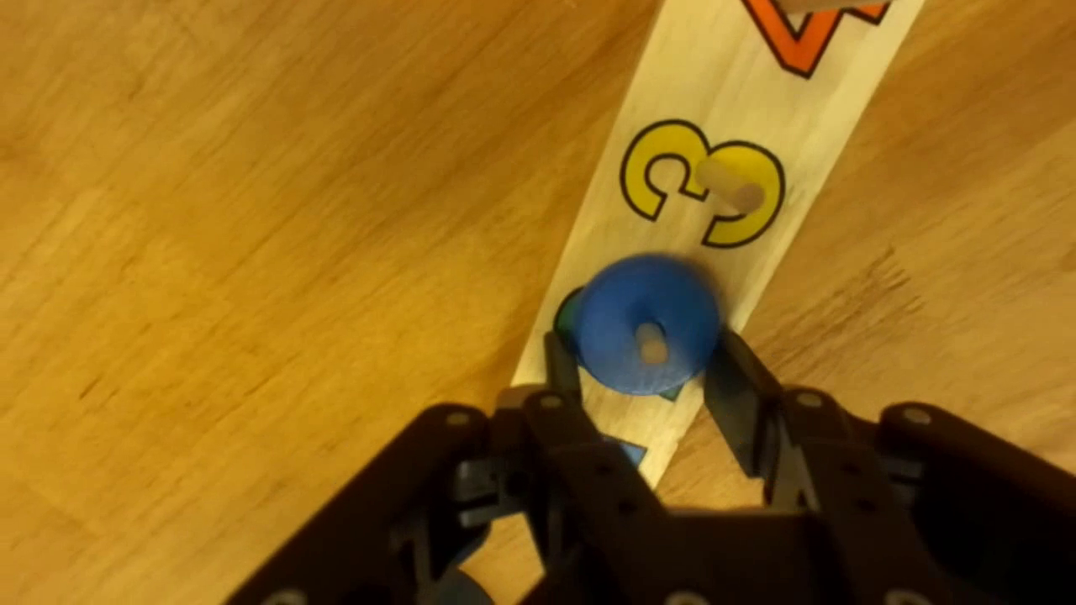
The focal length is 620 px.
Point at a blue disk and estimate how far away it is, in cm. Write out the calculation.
Position in the image: (647, 304)
Edge pixels: (571, 342), (719, 308)
Apparent span = √((719 − 571)² + (342 − 308)²) = 152 px
Physical span ≈ 4.0 cm
Depth = focal length × physical span ÷ apparent span = 620 × 4.0 ÷ 152 = 16.3 cm
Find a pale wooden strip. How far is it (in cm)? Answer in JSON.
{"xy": [714, 101], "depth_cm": 15.6}
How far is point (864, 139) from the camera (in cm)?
15.9
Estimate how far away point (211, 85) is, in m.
0.158
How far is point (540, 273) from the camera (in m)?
0.176
